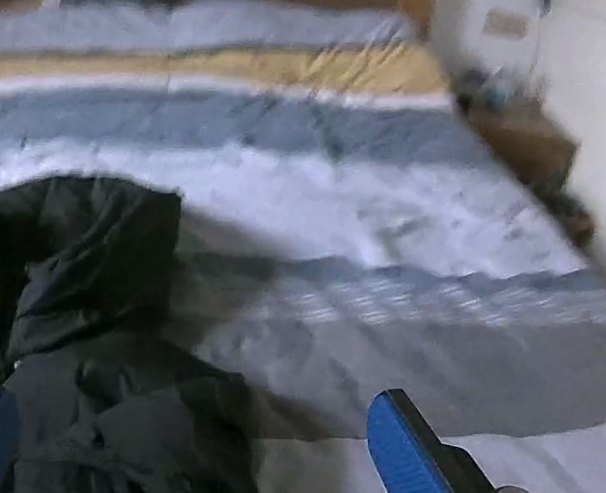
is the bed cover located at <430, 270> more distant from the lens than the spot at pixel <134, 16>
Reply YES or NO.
NO
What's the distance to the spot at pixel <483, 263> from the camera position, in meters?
Maybe 0.692 m.
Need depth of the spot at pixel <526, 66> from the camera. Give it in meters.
Approximately 1.775 m.
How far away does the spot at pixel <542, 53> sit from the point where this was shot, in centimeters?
I'd estimate 172.6 cm.
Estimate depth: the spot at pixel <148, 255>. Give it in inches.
Approximately 19.6 in.
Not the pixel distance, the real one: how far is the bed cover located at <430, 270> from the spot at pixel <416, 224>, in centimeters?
Roughly 11.0 cm.
